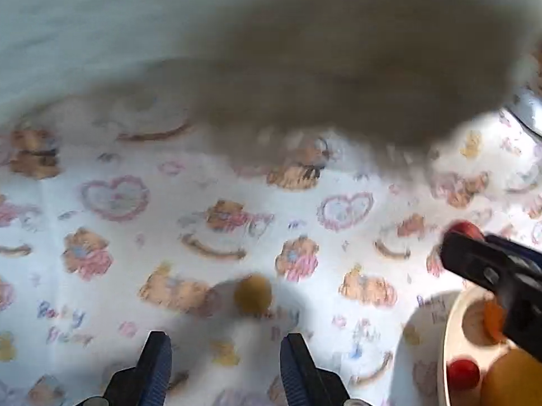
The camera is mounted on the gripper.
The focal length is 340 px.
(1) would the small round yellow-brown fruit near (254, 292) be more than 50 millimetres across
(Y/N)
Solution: N
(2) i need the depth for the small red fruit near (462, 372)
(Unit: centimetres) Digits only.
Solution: 17.3
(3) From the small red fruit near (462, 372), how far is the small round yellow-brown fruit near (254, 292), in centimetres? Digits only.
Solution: 15.2
